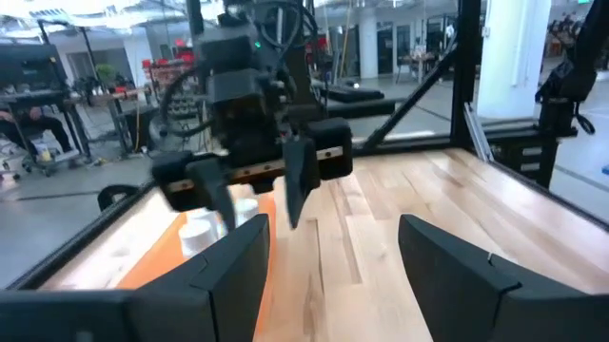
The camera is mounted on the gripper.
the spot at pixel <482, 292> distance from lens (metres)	0.06
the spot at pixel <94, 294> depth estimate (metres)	0.03
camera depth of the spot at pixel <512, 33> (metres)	2.67
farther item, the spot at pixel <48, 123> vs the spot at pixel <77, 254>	spot at pixel <48, 123>
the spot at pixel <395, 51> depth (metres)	3.45
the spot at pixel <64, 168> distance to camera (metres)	3.13
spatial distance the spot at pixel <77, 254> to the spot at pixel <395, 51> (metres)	3.61
